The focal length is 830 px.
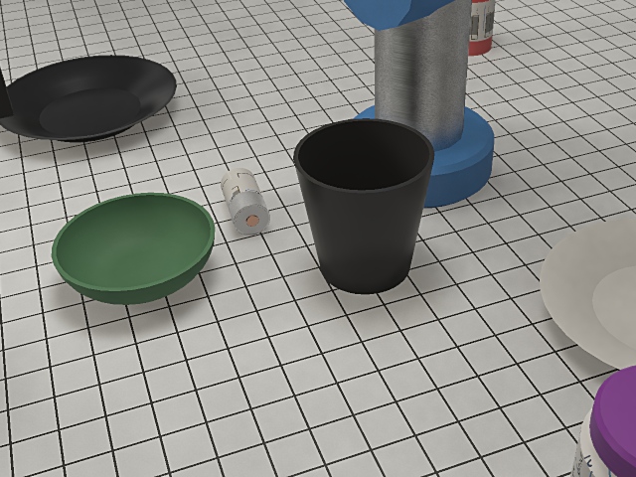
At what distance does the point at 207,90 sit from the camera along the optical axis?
766 millimetres

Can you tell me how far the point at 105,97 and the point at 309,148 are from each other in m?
0.30

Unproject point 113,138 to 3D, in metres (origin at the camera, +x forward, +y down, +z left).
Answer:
(0.704, -0.084, 0.172)

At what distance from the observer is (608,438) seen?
30.2cm

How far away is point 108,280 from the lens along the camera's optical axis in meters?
0.55

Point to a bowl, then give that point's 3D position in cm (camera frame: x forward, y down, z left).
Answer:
[134,247], at (57.6, 0.6, 12.6)

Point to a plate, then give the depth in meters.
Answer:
(87, 97), 0.757 meters

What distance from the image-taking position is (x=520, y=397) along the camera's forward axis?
45.8 cm

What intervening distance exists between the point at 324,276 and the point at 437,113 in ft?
0.47

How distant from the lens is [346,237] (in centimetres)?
49.7

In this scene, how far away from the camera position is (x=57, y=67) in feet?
2.54

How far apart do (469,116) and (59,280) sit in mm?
323

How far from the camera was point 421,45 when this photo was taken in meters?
0.55

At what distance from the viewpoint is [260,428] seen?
45.0cm

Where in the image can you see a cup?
(364, 221)

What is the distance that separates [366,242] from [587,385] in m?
0.15

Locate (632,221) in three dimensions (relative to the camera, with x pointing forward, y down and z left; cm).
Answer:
(55.2, -1.2, -21.0)
